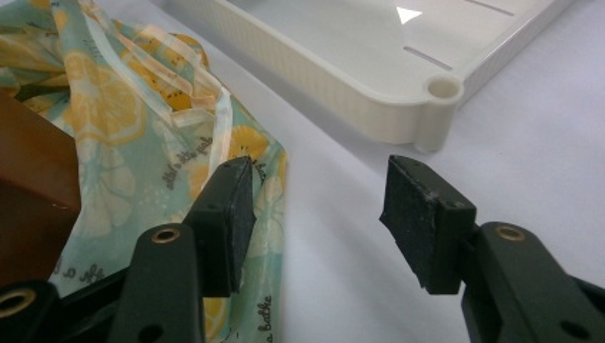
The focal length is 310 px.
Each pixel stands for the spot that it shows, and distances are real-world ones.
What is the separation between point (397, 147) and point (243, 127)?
0.083 m

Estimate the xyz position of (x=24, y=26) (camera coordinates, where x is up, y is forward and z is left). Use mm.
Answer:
(96, 202, 181)

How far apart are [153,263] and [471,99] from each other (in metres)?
0.180

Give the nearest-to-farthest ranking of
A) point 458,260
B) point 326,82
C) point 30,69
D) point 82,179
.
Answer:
1. point 458,260
2. point 82,179
3. point 326,82
4. point 30,69

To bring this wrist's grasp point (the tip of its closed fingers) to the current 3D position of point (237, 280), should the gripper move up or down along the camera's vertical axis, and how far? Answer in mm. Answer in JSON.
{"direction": "down", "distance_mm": 20}

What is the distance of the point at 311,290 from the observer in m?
0.137

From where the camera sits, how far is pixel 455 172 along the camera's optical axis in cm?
15.4

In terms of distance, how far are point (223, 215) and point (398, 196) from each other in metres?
0.055

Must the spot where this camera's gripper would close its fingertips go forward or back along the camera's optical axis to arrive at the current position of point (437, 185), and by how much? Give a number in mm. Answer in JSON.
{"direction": "back", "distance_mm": 28}

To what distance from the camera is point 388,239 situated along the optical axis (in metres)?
0.142

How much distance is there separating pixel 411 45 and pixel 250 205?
16.5cm

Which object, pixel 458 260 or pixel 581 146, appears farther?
pixel 581 146

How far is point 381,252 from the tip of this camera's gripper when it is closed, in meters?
0.047

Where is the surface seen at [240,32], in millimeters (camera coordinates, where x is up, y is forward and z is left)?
(98, 217, 43)

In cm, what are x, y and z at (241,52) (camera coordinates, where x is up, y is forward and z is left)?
(9.3, 24.1, 4.6)

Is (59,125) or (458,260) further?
(59,125)

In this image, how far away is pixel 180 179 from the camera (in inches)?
5.42

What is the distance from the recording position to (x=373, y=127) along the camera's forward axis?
16.1 centimetres

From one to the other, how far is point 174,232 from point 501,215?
5.38 inches

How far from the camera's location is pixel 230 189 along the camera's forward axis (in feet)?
0.276

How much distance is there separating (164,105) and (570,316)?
0.542 feet

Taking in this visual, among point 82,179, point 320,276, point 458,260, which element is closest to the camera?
point 458,260

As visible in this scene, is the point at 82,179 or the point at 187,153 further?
the point at 187,153

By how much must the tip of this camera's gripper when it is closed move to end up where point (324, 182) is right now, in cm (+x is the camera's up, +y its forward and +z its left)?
(0.3, 5.2, -0.3)

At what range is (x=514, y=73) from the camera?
179mm

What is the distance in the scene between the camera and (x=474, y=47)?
0.627 feet

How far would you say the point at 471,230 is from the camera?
7.5 cm
